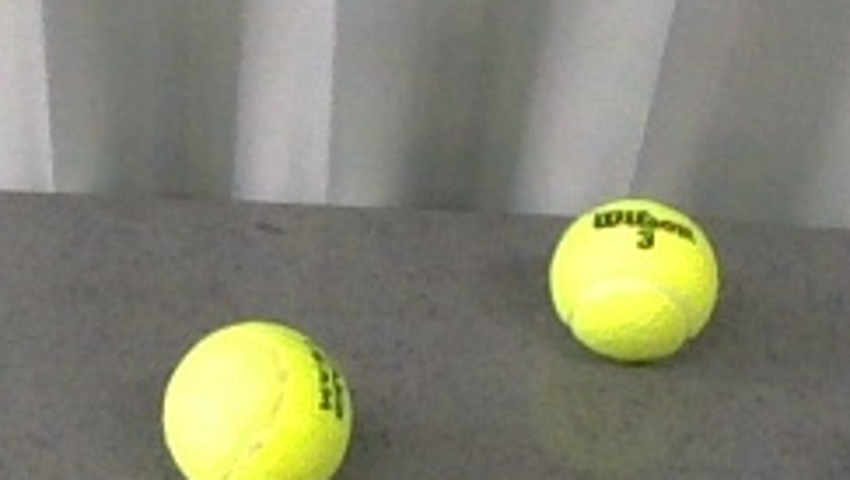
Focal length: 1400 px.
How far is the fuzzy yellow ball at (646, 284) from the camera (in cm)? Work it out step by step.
Real size ≈ 6.8 cm
Endpoints: (560, 242), (707, 315)
Apparent size = √((707 − 560)² + (315 − 242)²) = 164 px
Distance from the camera = focal length × real size ÷ apparent size = 1400 × 6.8 ÷ 164 = 58.0 cm
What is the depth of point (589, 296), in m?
0.582
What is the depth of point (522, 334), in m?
0.623
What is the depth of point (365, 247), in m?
0.680
